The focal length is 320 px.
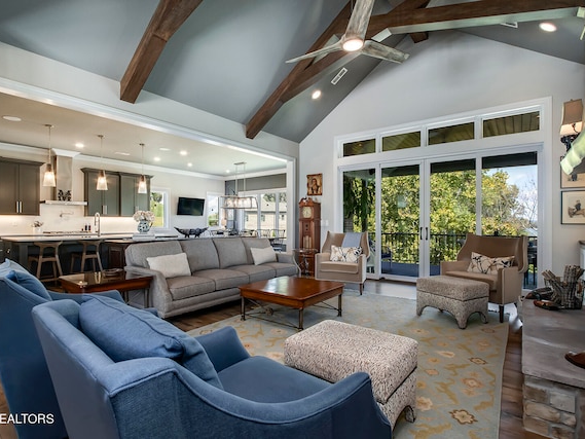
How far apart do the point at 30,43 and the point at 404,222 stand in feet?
19.3

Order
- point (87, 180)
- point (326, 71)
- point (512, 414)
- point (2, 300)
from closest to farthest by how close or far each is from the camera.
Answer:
point (2, 300) → point (512, 414) → point (326, 71) → point (87, 180)

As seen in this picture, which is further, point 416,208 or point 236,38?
point 416,208

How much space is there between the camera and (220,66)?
15.0 ft

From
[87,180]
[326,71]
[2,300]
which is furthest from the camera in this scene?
[87,180]

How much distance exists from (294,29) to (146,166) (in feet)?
20.5

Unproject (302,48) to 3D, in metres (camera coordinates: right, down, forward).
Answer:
(0.16, -2.66, 5.05)

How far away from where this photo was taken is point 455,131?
5.58m

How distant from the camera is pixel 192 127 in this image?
16.8 feet

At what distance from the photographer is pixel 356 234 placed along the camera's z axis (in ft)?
18.3

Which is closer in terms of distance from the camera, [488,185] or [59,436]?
[59,436]

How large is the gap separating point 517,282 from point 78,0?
559 cm

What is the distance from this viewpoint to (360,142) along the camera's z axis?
6677 millimetres

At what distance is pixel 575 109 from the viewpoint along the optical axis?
3.50 meters

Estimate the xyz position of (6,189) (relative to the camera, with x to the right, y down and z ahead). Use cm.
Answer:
(-576, -60, 645)

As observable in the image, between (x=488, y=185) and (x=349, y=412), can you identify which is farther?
(x=488, y=185)

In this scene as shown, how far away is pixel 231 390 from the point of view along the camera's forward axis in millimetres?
1362

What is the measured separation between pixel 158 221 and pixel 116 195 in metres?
1.72

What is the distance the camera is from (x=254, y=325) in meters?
3.53

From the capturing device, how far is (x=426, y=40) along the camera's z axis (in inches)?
226

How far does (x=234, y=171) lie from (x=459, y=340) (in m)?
8.54

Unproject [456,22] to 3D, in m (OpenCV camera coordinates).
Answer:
(2.10, -2.53, 4.17)

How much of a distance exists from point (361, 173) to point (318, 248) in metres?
1.81
